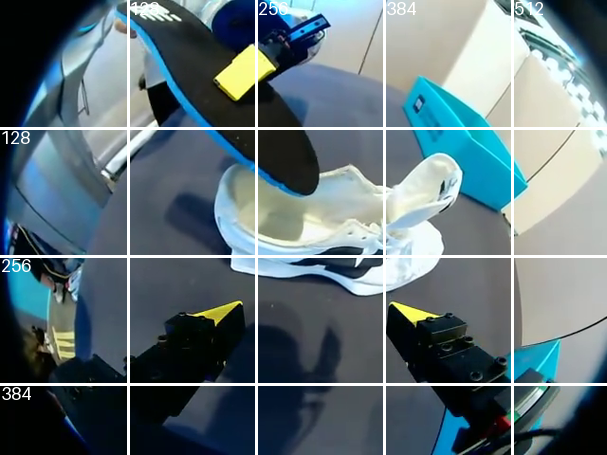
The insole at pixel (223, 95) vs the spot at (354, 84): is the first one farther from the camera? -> no
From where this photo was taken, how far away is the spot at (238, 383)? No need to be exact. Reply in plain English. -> From the lens, the spot at (238, 383) is about 167 millimetres away.
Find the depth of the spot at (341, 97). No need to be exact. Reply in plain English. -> In camera coordinates, the spot at (341, 97) has a depth of 469 millimetres.
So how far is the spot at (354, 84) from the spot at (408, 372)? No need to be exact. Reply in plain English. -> Measured in 3D, the distance from the spot at (354, 84) to the spot at (408, 372) is 787 millimetres.
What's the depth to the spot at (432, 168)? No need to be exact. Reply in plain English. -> Looking through the camera, the spot at (432, 168) is about 149 millimetres away.
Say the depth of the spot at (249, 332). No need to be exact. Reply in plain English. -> The spot at (249, 332) has a depth from the camera of 198 millimetres.
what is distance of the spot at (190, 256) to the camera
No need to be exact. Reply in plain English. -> From the viewpoint of this photo, the spot at (190, 256) is 220 millimetres away.
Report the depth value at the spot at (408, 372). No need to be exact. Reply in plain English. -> From the lens, the spot at (408, 372) is about 204 millimetres away.
